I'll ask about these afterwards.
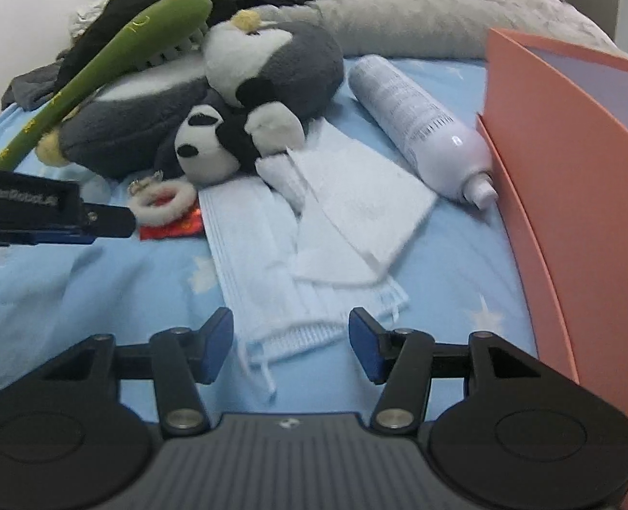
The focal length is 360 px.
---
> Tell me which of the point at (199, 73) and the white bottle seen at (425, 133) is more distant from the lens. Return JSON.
{"answer": "point at (199, 73)"}
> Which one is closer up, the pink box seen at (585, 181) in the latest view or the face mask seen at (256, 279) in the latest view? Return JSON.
{"answer": "pink box"}
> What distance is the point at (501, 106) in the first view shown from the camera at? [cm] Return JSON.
{"answer_cm": 23.5}
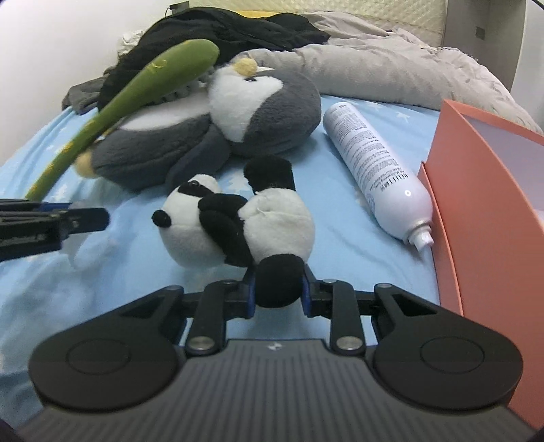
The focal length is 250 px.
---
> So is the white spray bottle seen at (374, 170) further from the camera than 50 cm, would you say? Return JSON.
{"answer": false}
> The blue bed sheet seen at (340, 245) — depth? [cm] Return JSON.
{"answer_cm": 22.3}
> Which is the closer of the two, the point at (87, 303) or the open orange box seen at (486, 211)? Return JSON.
{"answer": "open orange box seen at (486, 211)"}
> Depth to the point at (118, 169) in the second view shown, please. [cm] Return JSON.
{"answer_cm": 23.5}
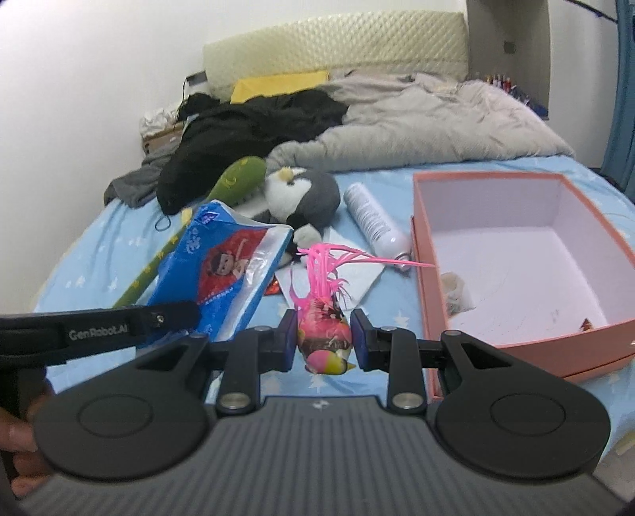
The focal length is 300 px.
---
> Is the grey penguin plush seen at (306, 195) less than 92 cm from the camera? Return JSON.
{"answer": true}
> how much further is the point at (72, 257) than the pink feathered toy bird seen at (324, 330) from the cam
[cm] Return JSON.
{"answer_cm": 52.9}
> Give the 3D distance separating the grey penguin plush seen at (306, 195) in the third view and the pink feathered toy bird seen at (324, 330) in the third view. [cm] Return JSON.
{"answer_cm": 40.7}
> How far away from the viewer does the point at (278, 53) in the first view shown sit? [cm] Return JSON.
{"answer_cm": 28.2}
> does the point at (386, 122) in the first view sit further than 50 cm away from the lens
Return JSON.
{"answer": false}
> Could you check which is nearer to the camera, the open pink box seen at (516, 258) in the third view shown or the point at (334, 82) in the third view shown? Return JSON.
{"answer": "open pink box seen at (516, 258) in the third view shown"}
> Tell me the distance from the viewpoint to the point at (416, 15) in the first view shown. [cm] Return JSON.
{"answer_cm": 43.5}
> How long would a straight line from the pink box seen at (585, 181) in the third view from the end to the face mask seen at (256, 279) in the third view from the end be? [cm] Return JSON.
{"answer_cm": 17.9}
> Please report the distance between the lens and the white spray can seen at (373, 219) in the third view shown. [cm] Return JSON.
{"answer_cm": 49.3}
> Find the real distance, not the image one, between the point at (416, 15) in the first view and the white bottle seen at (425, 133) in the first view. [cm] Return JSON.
{"answer_cm": 33.4}
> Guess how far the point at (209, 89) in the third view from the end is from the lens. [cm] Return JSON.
{"answer_cm": 29.4}
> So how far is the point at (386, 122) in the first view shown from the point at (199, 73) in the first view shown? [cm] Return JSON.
{"answer_cm": 17.8}
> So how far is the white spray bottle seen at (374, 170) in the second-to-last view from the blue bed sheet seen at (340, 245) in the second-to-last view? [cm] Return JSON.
{"answer_cm": 8.2}
